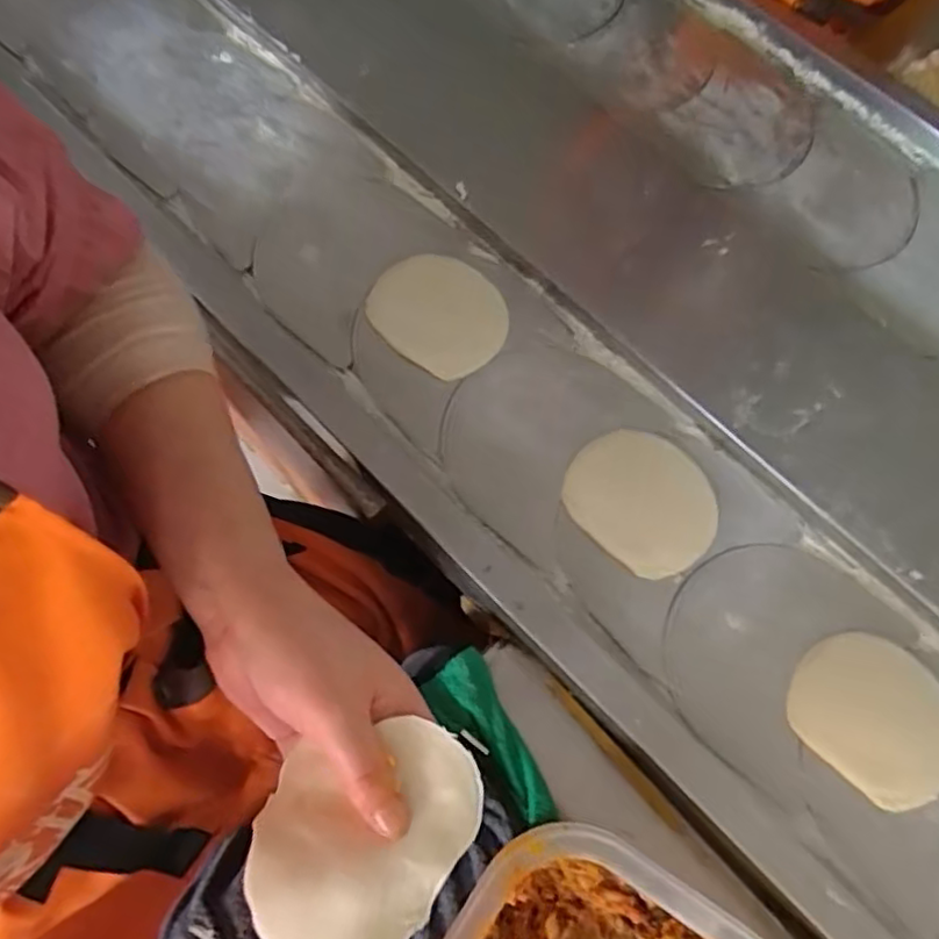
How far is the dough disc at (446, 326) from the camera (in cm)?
51.3
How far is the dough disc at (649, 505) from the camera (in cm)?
46.8
